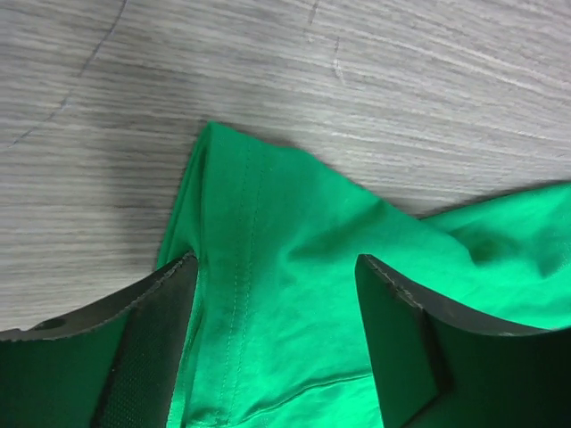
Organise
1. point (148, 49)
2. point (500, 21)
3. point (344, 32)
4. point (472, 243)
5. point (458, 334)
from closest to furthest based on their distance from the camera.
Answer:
point (458, 334), point (148, 49), point (344, 32), point (500, 21), point (472, 243)

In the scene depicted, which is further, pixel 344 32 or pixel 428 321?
pixel 344 32

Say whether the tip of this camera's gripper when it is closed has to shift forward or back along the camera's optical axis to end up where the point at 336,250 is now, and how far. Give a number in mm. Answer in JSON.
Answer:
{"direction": "forward", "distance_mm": 26}

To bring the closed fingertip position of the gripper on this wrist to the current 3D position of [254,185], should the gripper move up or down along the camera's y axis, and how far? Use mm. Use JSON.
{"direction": "up", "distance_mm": 31}

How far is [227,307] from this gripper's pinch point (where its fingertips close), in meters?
0.039

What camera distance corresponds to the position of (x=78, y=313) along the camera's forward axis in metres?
0.083

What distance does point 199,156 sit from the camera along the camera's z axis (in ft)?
0.438

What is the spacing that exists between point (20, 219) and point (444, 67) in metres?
0.184

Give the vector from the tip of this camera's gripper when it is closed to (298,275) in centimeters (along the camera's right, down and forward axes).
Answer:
(0.9, 1.1, 2.5)

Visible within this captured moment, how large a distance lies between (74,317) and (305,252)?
0.108 m

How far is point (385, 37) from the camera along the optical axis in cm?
14.2

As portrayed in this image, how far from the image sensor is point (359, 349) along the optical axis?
0.222m

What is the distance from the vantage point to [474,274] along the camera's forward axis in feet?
0.733

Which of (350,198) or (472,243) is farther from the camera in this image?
(472,243)

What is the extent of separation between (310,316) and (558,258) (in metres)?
0.196

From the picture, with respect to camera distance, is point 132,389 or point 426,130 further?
point 426,130

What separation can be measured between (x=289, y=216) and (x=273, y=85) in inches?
2.21

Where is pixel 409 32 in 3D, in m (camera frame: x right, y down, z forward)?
(0.052, -0.077, 0.146)

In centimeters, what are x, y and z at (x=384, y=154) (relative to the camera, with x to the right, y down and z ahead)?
(4.8, -3.0, 16.9)

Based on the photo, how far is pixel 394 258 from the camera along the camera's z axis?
0.193 meters

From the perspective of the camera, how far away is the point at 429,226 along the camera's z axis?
0.650 feet

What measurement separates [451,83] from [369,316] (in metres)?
0.118

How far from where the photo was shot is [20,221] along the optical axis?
121 mm

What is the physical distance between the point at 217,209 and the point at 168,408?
0.073 meters

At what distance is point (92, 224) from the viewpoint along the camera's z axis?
130mm

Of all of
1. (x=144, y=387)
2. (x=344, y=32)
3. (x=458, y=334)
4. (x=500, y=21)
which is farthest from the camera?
(x=500, y=21)

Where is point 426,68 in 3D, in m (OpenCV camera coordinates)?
(0.063, -0.066, 0.156)
